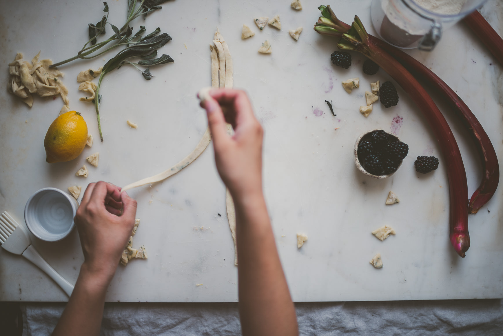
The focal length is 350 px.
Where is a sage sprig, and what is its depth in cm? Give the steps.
Location: (134, 52)
Edge pixels: (94, 101), (165, 33)
Apparent size = √((165 - 94)² + (101 - 33)²) = 98 px
Actual size ≈ 14.4 cm
Distance from the camera = focal length × actual size / apparent size = 350 × 14.4 / 98 = 51.4 cm
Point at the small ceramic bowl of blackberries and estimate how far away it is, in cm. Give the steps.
Location: (379, 153)
Edge pixels: (354, 154), (408, 152)
Apparent size = √((408 - 354)² + (154 - 152)²) = 54 px
Actual size ≈ 7.4 cm
Distance from the camera = focal length × actual size / apparent size = 350 × 7.4 / 54 = 48.0 cm
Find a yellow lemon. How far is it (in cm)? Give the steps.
Location: (66, 137)
Edge pixels: (51, 163), (79, 113)
Apparent size = √((79 - 51)² + (163 - 113)²) = 57 px
Actual size ≈ 7.7 cm
Distance from the camera = focal length × actual size / apparent size = 350 × 7.7 / 57 = 47.3 cm
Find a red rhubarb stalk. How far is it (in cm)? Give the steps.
Location: (425, 106)
Edge pixels: (328, 5), (469, 245)
Apparent size = √((469 - 328)² + (245 - 5)²) = 278 px
Actual size ≈ 40.0 cm
Distance from the camera = focal length × actual size / apparent size = 350 × 40.0 / 278 = 50.4 cm
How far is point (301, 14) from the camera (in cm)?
52.5
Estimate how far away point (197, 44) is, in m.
0.53
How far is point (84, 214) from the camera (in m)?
0.46
